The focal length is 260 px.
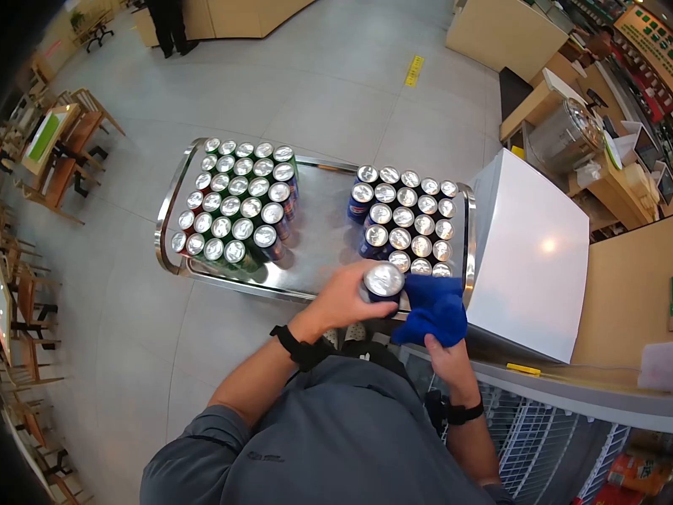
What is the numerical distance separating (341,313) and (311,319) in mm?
47

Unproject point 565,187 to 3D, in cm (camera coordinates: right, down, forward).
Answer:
(164.3, -50.5, 130.8)

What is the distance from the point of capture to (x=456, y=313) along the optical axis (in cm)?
32.4

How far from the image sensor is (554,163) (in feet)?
4.199

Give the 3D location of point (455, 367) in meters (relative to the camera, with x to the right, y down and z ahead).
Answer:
(0.171, 0.168, 0.325)

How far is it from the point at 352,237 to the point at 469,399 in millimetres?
538

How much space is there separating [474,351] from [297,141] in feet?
5.729

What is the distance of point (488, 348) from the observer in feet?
3.281

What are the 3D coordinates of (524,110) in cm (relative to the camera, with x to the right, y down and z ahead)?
(143.4, -115.1, 142.6)

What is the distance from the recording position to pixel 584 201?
1.368 meters

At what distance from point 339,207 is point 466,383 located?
1.947 feet

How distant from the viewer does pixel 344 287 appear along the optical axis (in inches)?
15.12

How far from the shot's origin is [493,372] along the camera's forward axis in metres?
0.424

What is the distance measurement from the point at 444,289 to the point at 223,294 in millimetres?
1421

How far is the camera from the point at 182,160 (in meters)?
0.642

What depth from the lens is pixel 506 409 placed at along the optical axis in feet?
2.062

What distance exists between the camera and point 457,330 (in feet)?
1.065
